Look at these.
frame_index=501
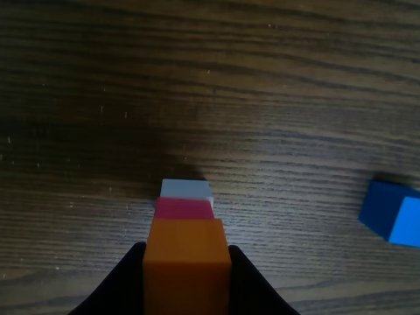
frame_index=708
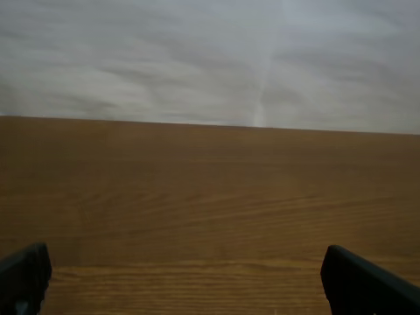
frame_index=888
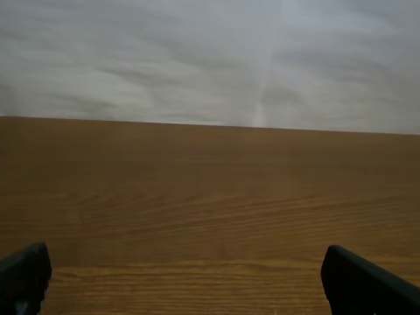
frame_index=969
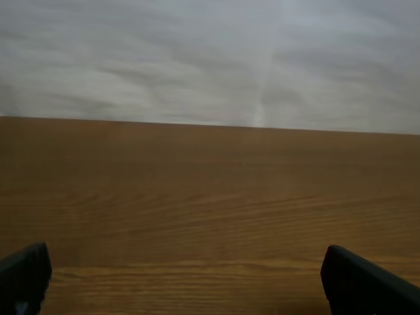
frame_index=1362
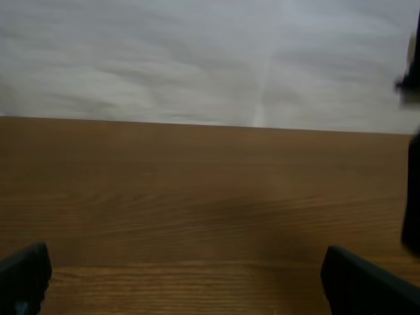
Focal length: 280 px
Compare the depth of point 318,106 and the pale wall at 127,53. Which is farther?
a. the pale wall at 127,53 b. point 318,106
b. point 318,106
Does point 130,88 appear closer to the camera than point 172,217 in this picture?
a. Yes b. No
b. No
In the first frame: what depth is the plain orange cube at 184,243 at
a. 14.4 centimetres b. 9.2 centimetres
b. 9.2 centimetres
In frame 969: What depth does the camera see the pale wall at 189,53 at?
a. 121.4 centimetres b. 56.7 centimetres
b. 56.7 centimetres
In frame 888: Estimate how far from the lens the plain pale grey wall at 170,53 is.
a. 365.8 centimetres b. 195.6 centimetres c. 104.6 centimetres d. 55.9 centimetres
d. 55.9 centimetres
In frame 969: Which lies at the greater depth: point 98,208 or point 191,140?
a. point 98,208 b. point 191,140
b. point 191,140
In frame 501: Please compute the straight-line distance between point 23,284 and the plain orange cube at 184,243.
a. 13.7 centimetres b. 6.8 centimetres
a. 13.7 centimetres
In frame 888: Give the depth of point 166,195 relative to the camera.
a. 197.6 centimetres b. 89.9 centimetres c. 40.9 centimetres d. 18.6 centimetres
c. 40.9 centimetres
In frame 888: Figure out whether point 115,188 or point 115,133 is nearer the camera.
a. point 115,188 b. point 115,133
a. point 115,188
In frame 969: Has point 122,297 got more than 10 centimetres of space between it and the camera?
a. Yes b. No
a. Yes
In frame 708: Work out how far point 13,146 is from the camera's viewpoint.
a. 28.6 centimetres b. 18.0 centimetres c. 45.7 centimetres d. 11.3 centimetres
c. 45.7 centimetres
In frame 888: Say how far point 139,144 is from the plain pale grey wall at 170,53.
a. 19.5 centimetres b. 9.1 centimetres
a. 19.5 centimetres
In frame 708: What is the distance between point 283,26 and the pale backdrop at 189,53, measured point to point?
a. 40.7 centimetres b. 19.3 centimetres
b. 19.3 centimetres
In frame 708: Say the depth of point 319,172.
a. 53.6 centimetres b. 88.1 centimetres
a. 53.6 centimetres
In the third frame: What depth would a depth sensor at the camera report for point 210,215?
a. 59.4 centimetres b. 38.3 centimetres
b. 38.3 centimetres
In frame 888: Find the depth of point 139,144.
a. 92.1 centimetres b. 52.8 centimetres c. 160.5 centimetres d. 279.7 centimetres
b. 52.8 centimetres
